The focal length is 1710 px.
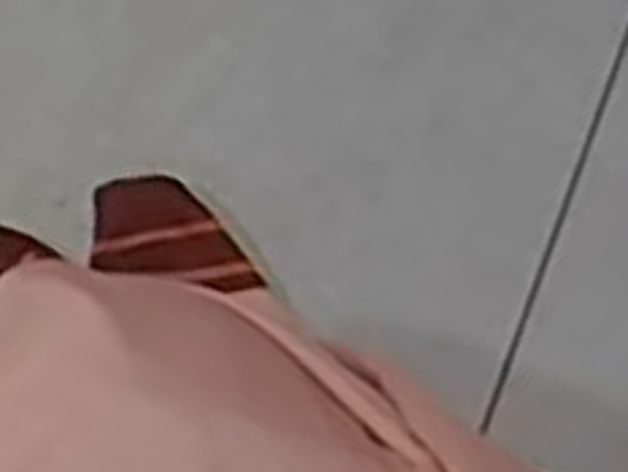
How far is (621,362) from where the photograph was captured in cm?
90.8

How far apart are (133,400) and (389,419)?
0.346ft

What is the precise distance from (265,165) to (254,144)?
1.6cm

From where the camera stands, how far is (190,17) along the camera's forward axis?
41.19 inches

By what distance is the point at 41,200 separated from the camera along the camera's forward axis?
929 mm

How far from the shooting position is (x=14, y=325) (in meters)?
0.596

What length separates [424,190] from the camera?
0.960 m

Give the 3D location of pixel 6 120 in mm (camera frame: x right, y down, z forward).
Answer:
(-173, -65, 951)

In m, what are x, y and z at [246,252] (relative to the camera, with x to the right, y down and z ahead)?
(-0.036, 0.008, 0.911)

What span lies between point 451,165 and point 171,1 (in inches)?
8.31

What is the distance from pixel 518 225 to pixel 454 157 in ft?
0.187

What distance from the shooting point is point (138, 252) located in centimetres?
88.8

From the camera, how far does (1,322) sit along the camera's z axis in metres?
0.596

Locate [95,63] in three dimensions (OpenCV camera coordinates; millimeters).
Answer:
(-126, -100, 980)

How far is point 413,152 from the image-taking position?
38.47 inches

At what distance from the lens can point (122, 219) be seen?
899 mm
